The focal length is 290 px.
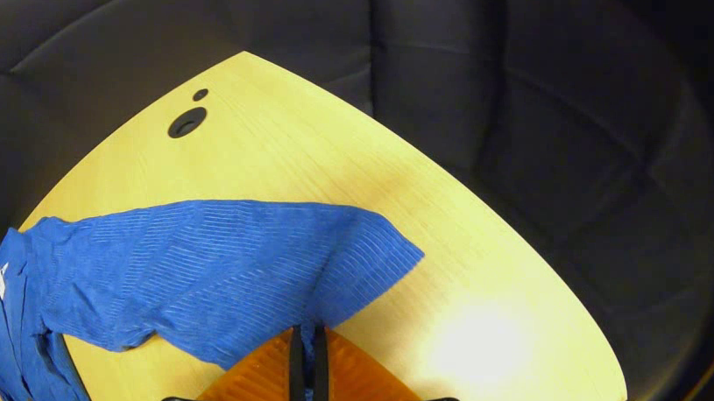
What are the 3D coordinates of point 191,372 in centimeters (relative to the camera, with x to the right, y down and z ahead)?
(-10.5, 13.1, 12.9)

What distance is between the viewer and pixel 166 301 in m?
0.153

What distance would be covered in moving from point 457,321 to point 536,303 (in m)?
0.060

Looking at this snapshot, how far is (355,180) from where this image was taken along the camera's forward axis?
0.206 m

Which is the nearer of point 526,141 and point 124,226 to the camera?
point 124,226

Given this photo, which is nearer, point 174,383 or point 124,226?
point 174,383

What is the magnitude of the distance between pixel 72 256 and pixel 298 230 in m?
0.265

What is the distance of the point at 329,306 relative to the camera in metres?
0.149

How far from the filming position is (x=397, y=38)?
1.406ft

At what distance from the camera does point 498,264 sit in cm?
16.1

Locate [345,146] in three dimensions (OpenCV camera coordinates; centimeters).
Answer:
(-0.8, -5.0, 22.6)

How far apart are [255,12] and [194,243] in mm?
400

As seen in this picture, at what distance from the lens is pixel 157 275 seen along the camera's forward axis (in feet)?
0.544

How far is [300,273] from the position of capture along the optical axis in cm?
16.2

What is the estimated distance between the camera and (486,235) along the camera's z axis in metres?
0.173

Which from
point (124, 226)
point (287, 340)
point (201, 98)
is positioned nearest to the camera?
point (287, 340)

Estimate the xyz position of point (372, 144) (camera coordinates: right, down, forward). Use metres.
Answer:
(0.014, -0.052, 0.224)

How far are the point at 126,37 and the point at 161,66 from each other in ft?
0.285

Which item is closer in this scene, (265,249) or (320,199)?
(265,249)

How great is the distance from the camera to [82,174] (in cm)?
26.9

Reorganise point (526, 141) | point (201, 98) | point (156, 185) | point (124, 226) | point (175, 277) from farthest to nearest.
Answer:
point (526, 141), point (201, 98), point (156, 185), point (124, 226), point (175, 277)

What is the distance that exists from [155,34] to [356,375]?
467 millimetres

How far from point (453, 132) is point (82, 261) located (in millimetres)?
638
